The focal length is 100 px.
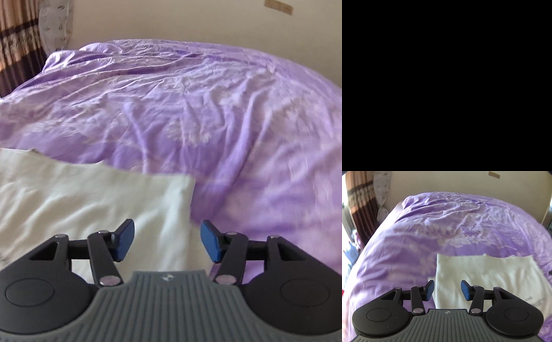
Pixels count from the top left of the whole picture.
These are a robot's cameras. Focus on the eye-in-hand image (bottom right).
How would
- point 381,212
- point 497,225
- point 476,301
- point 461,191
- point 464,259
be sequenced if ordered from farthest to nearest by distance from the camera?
point 461,191, point 381,212, point 497,225, point 464,259, point 476,301

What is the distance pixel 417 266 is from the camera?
0.895ft

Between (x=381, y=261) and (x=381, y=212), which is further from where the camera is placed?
(x=381, y=212)

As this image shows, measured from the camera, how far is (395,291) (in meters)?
0.083

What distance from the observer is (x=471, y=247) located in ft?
1.180

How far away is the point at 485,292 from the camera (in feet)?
0.292

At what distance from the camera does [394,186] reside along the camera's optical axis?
1.150 meters

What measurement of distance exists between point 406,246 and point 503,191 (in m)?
2.091

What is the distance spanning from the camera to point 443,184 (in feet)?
4.281

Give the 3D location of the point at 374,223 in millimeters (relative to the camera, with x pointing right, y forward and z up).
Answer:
(-1112, 1125, 534)

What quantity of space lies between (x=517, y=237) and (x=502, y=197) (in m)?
1.665

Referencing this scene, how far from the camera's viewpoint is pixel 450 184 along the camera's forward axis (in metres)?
1.304

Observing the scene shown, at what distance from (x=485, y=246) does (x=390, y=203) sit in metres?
1.828

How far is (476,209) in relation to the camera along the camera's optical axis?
0.622 m

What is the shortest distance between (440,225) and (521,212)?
39.25 inches

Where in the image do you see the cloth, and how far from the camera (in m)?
(486, 276), 0.288 m

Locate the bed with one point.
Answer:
(447, 223)

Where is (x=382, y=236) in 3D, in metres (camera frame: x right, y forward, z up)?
(-0.234, 0.295, 0.080)

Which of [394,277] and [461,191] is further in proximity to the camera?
[461,191]
